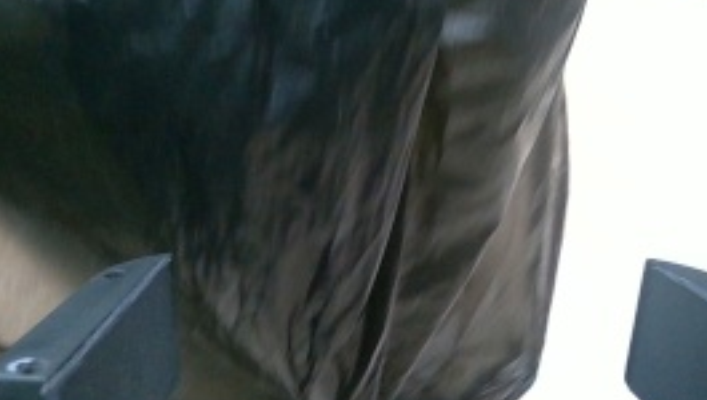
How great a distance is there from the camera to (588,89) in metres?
0.396

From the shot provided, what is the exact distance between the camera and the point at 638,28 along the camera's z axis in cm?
45.2

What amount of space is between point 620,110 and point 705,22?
0.145m

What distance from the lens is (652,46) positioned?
1.416ft

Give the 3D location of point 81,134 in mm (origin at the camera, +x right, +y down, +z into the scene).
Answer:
(-63, -15, 134)

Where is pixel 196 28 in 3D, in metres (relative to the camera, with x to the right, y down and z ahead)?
(-0.033, -0.036, 0.124)

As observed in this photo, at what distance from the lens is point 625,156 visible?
0.343 m

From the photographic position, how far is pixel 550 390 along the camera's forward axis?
9.31 inches

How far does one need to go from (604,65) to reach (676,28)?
8.2 centimetres

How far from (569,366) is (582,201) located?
0.107 meters

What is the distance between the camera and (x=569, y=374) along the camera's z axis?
24.2 centimetres

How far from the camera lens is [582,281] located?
278 mm

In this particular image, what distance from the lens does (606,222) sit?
30.6 cm

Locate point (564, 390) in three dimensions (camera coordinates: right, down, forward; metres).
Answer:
(0.088, 0.079, 0.236)

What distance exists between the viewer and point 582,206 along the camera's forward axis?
1.035 feet
